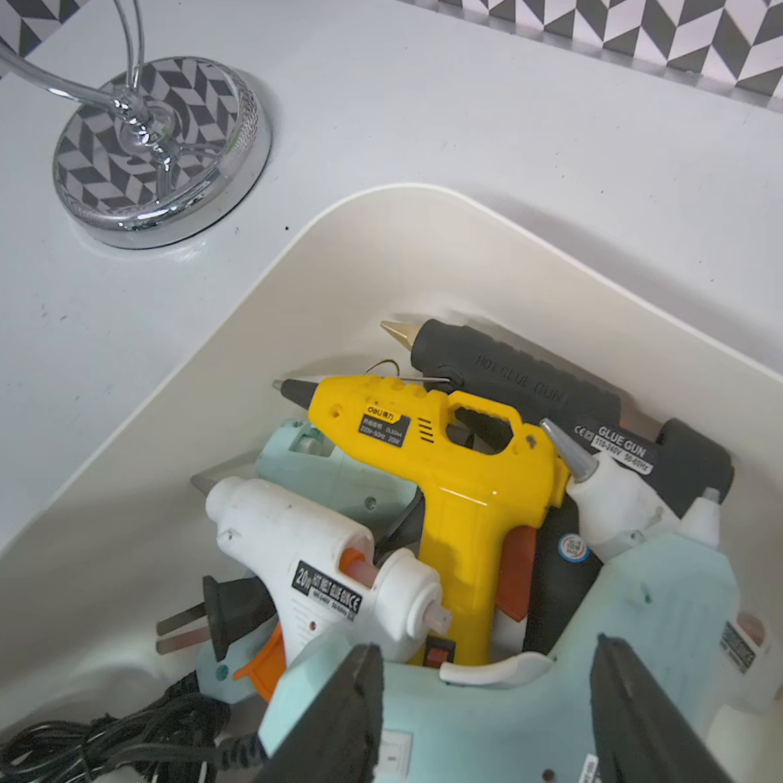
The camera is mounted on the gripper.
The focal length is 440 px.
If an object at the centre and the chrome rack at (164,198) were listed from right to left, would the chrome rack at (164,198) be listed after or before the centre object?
after
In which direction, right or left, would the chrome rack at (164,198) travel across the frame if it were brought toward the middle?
right
